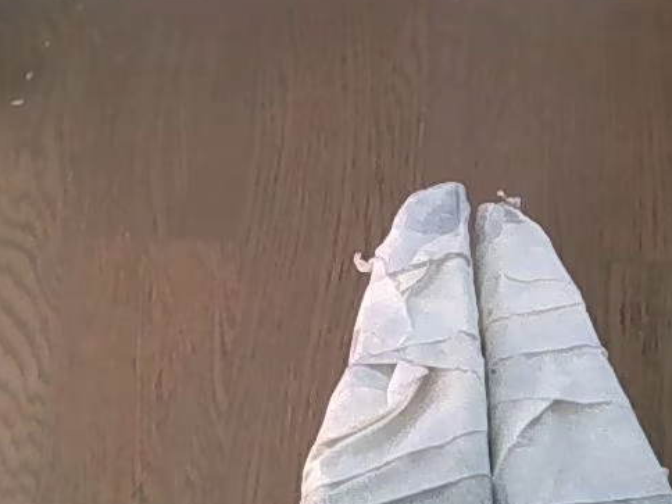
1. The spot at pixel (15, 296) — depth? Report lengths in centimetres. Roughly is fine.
69 cm.
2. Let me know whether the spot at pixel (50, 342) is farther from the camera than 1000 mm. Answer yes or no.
No.
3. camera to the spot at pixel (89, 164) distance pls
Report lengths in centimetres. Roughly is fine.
71 cm.
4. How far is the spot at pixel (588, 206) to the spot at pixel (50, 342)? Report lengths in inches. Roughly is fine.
16 in.
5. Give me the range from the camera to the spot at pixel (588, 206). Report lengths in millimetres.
683 mm.
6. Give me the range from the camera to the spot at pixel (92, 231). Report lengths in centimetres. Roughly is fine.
70 cm.
